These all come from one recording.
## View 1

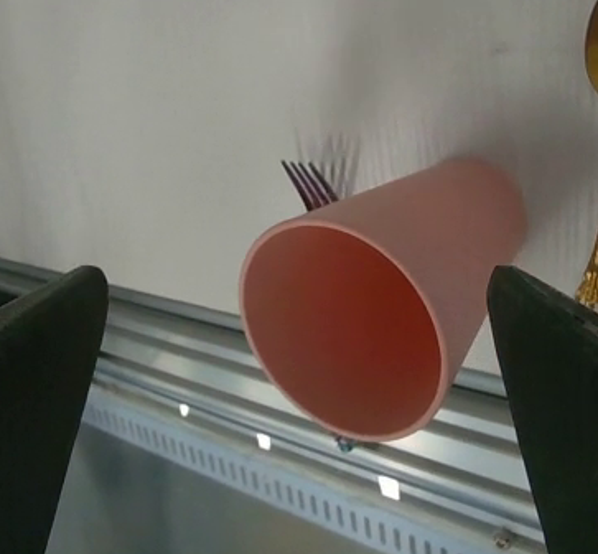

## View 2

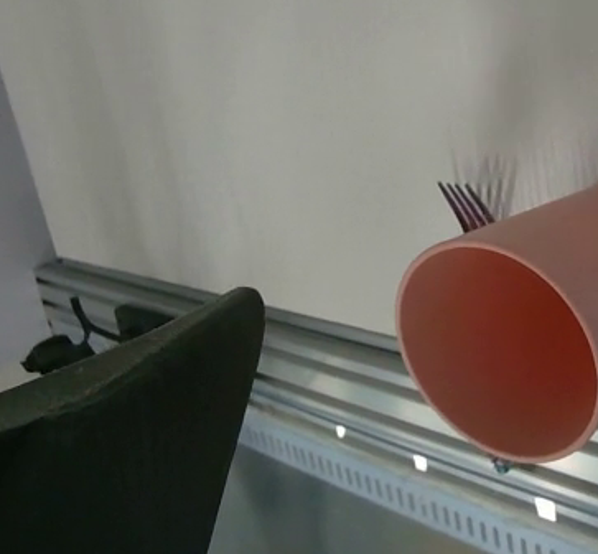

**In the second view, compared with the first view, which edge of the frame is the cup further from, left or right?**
left

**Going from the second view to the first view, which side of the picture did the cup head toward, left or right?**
left

